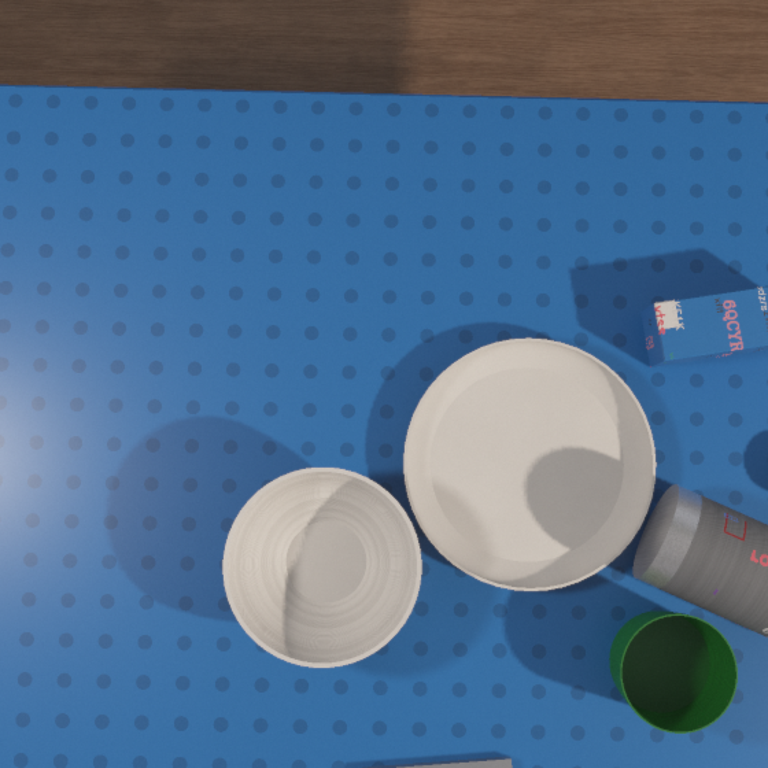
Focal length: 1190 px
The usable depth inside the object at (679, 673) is 4.7cm.
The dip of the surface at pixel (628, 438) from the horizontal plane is 28°.
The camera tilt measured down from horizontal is 85°.
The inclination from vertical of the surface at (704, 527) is 67°.
